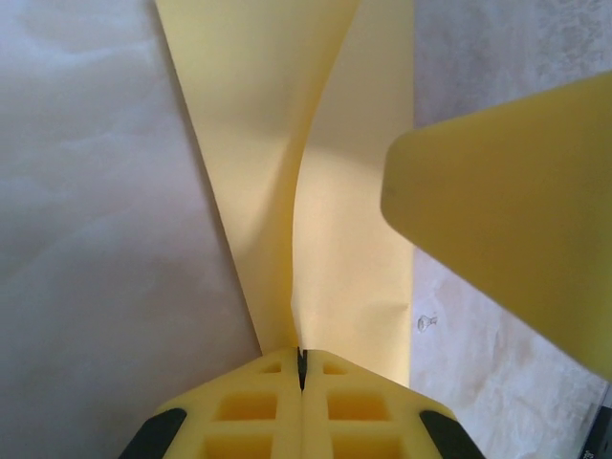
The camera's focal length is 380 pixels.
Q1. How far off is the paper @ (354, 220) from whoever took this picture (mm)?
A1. 113 millimeters from the camera.

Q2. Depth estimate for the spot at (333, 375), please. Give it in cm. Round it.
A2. Roughly 8 centimeters.

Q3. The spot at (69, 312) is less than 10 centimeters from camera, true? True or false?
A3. true

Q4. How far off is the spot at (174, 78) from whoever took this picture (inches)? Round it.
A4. Roughly 3 inches from the viewpoint.

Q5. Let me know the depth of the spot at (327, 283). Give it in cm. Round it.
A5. The spot at (327, 283) sits about 11 centimeters away.

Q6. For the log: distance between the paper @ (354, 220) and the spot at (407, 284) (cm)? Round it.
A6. Approximately 4 centimeters.

